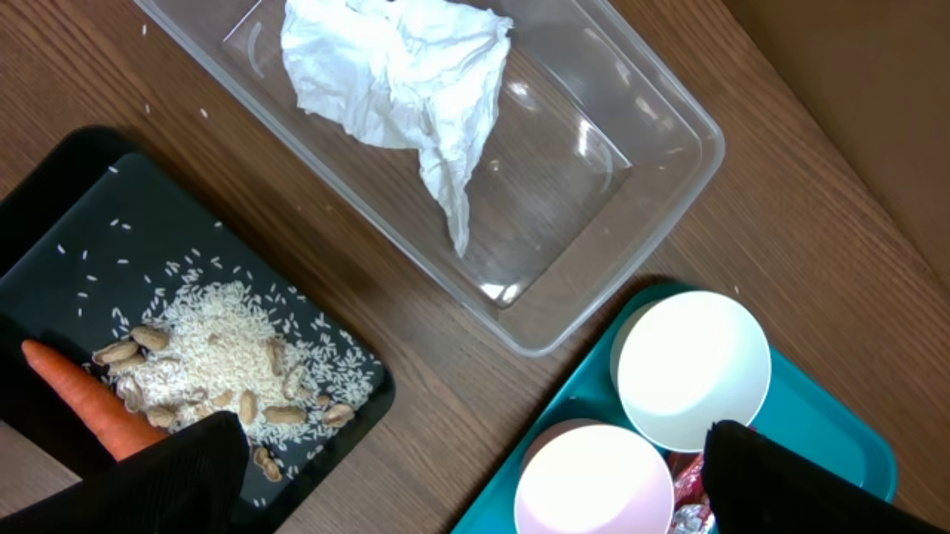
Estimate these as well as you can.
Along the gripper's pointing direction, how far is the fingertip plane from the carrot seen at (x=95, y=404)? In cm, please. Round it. 18 centimetres
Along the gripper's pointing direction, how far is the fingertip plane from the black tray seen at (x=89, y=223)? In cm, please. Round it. 25 centimetres
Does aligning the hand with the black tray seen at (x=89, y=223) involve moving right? no
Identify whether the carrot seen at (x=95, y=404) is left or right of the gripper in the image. left
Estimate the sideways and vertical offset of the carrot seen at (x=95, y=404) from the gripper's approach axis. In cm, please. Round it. 26 centimetres left, then 16 centimetres down
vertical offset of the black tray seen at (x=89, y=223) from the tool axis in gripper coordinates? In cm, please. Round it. 5 centimetres down
